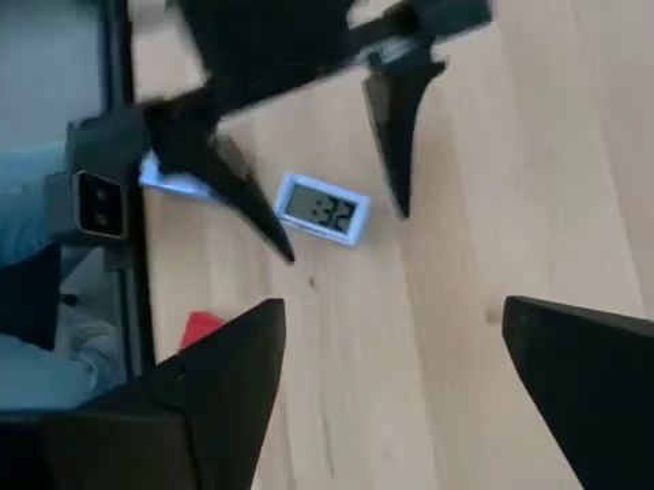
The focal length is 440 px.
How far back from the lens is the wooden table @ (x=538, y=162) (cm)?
28.1 cm
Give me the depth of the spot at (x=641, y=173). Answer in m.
0.265 m
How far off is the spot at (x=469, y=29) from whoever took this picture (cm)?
18.1 cm
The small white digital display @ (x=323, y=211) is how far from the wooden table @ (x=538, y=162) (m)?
0.146 m
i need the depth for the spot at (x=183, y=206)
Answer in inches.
13.4 in
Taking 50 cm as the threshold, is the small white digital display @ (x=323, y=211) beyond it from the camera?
no
